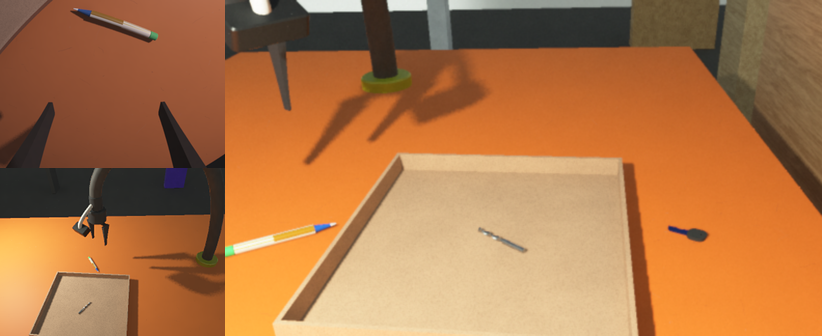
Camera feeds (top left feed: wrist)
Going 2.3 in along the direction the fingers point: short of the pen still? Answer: yes
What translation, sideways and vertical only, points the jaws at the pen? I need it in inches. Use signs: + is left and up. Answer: -0.6, +1.4
